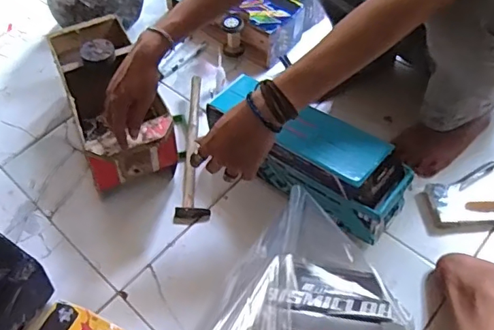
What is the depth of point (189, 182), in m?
0.985
